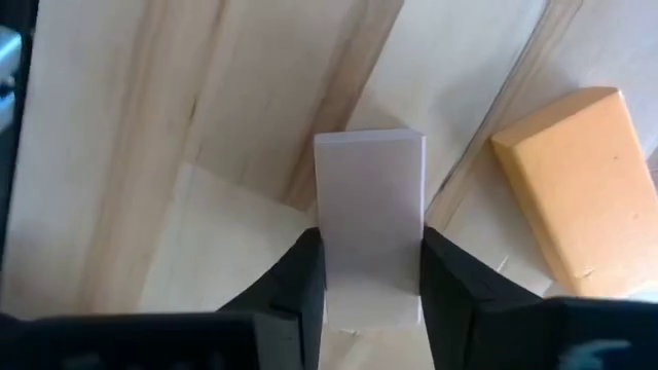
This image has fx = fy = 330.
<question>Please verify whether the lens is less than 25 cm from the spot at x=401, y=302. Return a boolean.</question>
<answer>true</answer>
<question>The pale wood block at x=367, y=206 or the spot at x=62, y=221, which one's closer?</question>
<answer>the pale wood block at x=367, y=206</answer>
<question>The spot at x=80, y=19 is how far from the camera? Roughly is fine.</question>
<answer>10 cm</answer>
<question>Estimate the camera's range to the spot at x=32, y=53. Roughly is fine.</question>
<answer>10 cm</answer>
